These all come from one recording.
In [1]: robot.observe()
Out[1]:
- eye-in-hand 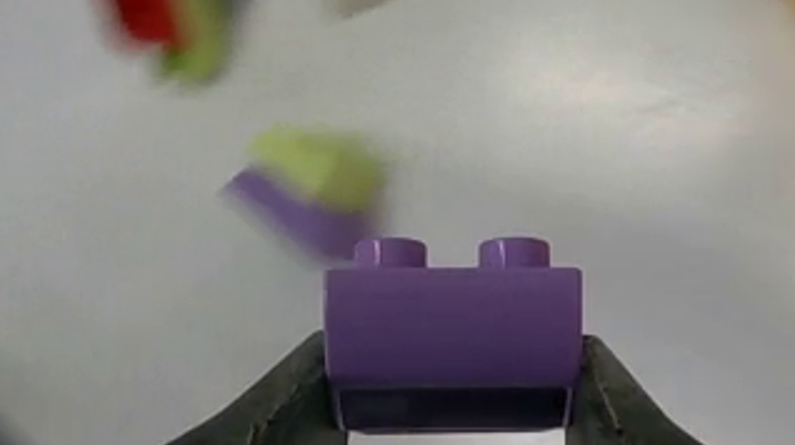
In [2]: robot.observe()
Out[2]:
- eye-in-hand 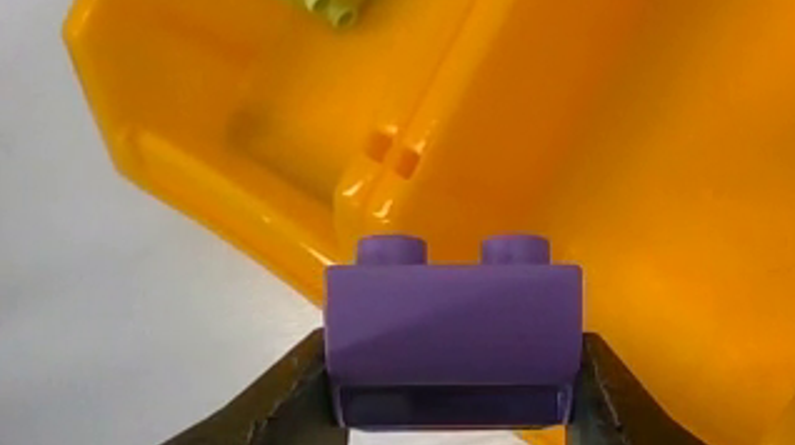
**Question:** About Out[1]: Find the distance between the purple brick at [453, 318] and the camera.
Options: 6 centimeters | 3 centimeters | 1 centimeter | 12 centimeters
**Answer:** 12 centimeters

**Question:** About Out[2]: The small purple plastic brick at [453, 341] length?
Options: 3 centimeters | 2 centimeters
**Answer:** 3 centimeters

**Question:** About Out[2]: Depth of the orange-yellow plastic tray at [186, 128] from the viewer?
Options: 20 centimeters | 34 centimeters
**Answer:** 34 centimeters

